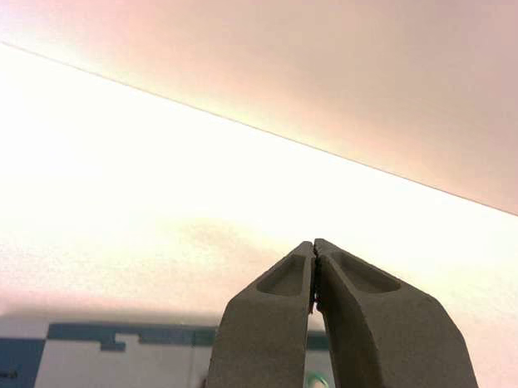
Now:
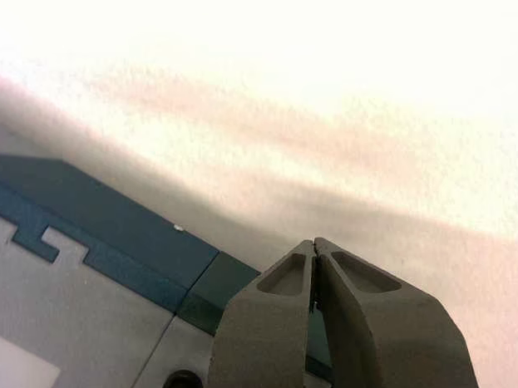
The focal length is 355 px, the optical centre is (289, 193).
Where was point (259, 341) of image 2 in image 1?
on the gripper
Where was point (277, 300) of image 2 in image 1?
on the gripper
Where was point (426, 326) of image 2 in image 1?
on the gripper
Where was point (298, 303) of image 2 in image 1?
on the gripper
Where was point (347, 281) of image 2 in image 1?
on the gripper
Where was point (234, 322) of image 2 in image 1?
on the gripper
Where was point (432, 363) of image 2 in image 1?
on the gripper
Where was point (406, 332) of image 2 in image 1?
on the gripper
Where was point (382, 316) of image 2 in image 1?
on the gripper
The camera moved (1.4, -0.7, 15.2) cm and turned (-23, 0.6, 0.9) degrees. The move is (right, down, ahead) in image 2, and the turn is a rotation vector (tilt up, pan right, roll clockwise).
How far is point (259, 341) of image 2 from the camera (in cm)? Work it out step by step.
In image 1: it moves with the camera, so can't triangulate
Depth by eye ~ 7.0 cm
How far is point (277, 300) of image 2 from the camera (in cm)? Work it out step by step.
In image 1: it moves with the camera, so can't triangulate
Depth by eye ~ 8.3 cm
